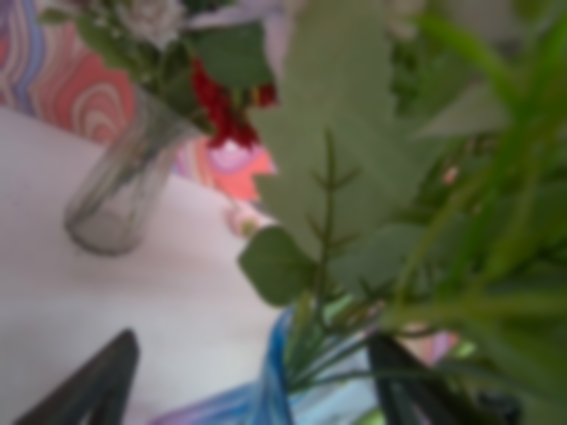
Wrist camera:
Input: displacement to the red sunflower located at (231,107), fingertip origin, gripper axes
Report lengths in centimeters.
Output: left by 1.6cm, up by 7.0cm, forward by 14.6cm
